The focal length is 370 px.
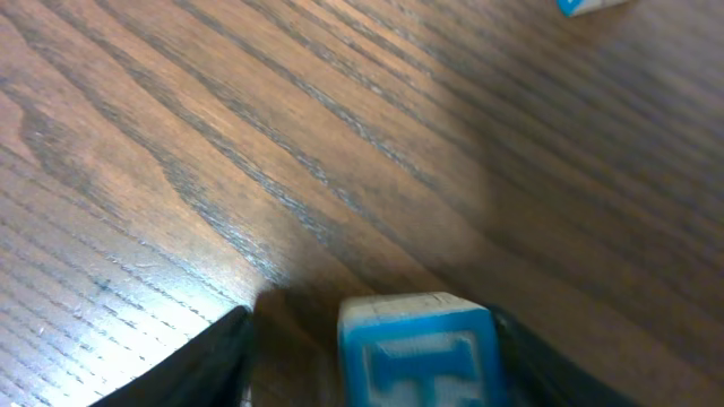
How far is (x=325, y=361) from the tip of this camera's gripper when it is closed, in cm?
1.3

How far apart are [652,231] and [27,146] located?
0.185 m

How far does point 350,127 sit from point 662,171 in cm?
9.7

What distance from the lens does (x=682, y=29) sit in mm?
119

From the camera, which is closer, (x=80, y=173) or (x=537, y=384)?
(x=537, y=384)

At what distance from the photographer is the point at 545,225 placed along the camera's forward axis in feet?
0.353

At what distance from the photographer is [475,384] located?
7.1cm

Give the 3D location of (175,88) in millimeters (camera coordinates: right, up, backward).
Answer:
(-54, 34, -109)

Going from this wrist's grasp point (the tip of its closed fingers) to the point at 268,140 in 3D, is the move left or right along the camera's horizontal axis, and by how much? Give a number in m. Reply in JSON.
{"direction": "left", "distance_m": 0.026}

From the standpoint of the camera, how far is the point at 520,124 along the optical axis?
4.41 inches

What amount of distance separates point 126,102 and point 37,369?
0.249 ft

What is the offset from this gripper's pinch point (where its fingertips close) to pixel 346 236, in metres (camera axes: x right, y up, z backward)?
(-0.003, 0.025, -0.010)

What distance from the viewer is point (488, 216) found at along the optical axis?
4.22 inches

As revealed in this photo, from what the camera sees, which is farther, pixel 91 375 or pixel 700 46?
pixel 700 46

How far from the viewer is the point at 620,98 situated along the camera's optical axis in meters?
0.115

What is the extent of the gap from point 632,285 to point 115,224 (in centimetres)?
14.9

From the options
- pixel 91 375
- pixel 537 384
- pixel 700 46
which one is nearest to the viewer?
pixel 537 384

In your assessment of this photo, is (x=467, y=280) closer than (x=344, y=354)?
No

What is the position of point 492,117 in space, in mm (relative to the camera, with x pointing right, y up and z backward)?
(41, 26, -112)

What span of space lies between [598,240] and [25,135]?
0.557ft

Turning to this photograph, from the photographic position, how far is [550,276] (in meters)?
0.106

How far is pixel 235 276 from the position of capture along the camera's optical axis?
0.102m

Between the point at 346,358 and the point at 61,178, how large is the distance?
0.096m

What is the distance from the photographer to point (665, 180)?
111 mm

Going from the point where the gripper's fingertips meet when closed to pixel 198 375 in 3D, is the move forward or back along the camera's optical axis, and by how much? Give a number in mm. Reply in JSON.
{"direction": "back", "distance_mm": 30}

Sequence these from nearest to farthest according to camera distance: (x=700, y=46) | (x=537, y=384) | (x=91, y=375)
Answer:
(x=537, y=384) → (x=91, y=375) → (x=700, y=46)

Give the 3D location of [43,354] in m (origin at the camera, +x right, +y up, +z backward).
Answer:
(-0.083, -0.040, -0.096)
